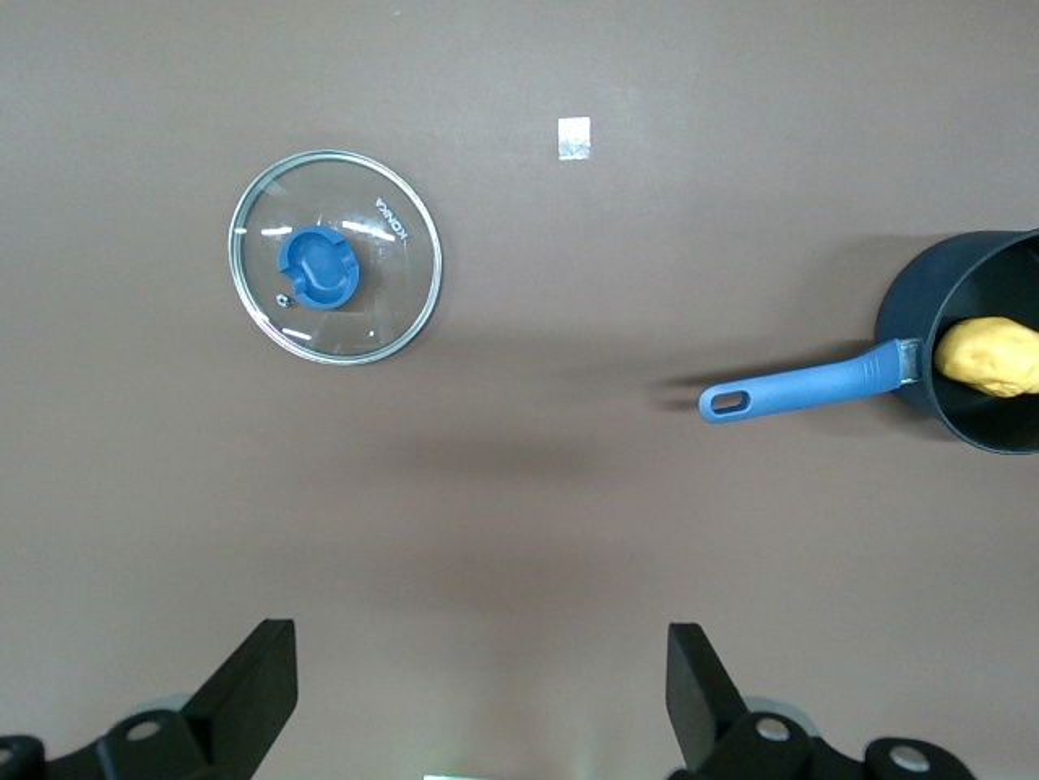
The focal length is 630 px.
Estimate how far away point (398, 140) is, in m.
0.490
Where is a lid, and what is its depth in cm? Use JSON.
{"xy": [336, 277], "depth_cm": 47.0}
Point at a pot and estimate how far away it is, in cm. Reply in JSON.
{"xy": [918, 317], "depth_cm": 47.7}
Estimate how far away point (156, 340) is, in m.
0.533
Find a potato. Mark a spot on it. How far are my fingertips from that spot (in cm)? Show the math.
Where the fingertips would meet: at (485, 635), depth ≈ 16.4 cm
Potato: at (994, 356), depth ≈ 46.4 cm
Forward = object depth − fingertip depth = 46.4 − 16.4 = 30.0 cm
Right of the fingertips ≈ 36.0 cm
Down from the fingertips ≈ -9.2 cm
Distance = √(forward² + right² + down²) = √(30.0² + 36.0² + (-9.2)²) = 47.8 cm
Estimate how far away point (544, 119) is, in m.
0.487
